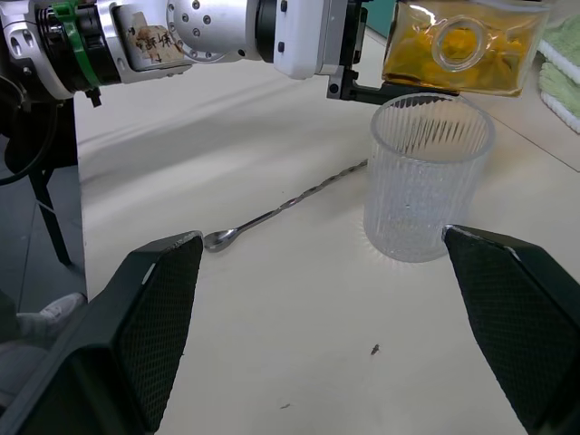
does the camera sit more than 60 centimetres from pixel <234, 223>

nope

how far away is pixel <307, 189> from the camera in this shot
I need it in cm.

About 30.2 centimetres.

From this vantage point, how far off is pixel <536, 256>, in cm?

It's about 7.2 centimetres away.

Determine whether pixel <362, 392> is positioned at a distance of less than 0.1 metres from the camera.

nope

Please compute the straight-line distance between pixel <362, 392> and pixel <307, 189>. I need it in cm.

Roughly 16.1 centimetres.

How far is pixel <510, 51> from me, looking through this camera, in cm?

Approximately 18.5 centimetres.

